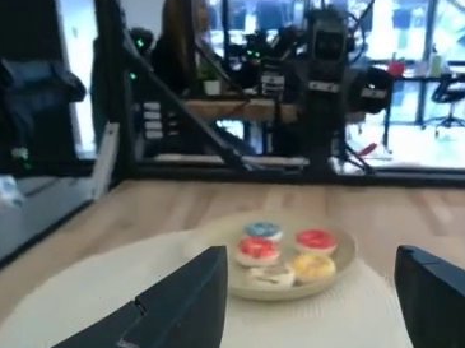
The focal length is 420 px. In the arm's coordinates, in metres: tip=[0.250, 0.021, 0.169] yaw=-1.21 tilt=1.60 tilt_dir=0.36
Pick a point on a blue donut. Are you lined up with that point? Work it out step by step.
Blue donut: at (259, 230)
Spot straight below the gripper: below the image
Gap right in the image: about -0.042 m
Gap up in the image: about 0.381 m
Image right, in the arm's axes = (cos(yaw), sin(yaw)) = (cos(-1.21), sin(-1.21)) = (0.353, -0.936)
Image up, in the arm's axes = (-sin(yaw), cos(yaw)) = (0.936, 0.353)
Move = gap right * image right + gap up * image up = -0.042 * (0.353, -0.936) + 0.381 * (0.936, 0.353) = (0.342, 0.174) m
Target = tip + move = (0.250, 0.021) + (0.342, 0.174) = (0.592, 0.195) m
Length of the move = sqrt(0.342^2 + 0.174^2) = 0.384 m
Lined up (within 0.02 m)? 0.384 >= 0.02, so no
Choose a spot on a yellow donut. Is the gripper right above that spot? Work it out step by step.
Yellow donut: at (315, 269)
Spot straight below the gripper: below the image
Gap right in the image: about 0.020 m
Gap up in the image: about 0.289 m
Image right, in the arm's axes = (cos(yaw), sin(yaw)) = (cos(-1.21), sin(-1.21)) = (0.353, -0.936)
Image up, in the arm's axes = (-sin(yaw), cos(yaw)) = (0.936, 0.353)
Move = gap right * image right + gap up * image up = 0.020 * (0.353, -0.936) + 0.289 * (0.936, 0.353) = (0.278, 0.083) m
Target = tip + move = (0.250, 0.021) + (0.278, 0.083) = (0.528, 0.104) m
Length of the move = sqrt(0.278^2 + 0.083^2) = 0.290 m
Lined up (within 0.02 m)? 0.290 >= 0.02, so no
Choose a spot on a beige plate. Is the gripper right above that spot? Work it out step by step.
Beige plate: at (219, 232)
Spot straight below the gripper: below the image
Gap right in the image: about -0.094 m
Gap up in the image: about 0.392 m
Image right, in the arm's axes = (cos(yaw), sin(yaw)) = (cos(-1.21), sin(-1.21)) = (0.353, -0.936)
Image up, in the arm's axes = (-sin(yaw), cos(yaw)) = (0.936, 0.353)
Move = gap right * image right + gap up * image up = -0.094 * (0.353, -0.936) + 0.392 * (0.936, 0.353) = (0.334, 0.226) m
Target = tip + move = (0.250, 0.021) + (0.334, 0.226) = (0.584, 0.247) m
Length of the move = sqrt(0.334^2 + 0.226^2) = 0.403 m
Lined up (within 0.02 m)? 0.403 >= 0.02, so no
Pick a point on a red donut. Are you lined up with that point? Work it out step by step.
Red donut: at (315, 239)
Spot straight below the gripper: below the image
Gap right in the image: about 0.026 m
Gap up in the image: about 0.361 m
Image right, in the arm's axes = (cos(yaw), sin(yaw)) = (cos(-1.21), sin(-1.21)) = (0.353, -0.936)
Image up, in the arm's axes = (-sin(yaw), cos(yaw)) = (0.936, 0.353)
Move = gap right * image right + gap up * image up = 0.026 * (0.353, -0.936) + 0.361 * (0.936, 0.353) = (0.347, 0.103) m
Target = tip + move = (0.250, 0.021) + (0.347, 0.103) = (0.597, 0.124) m
Length of the move = sqrt(0.347^2 + 0.103^2) = 0.362 m
Lined up (within 0.02 m)? 0.362 >= 0.02, so no
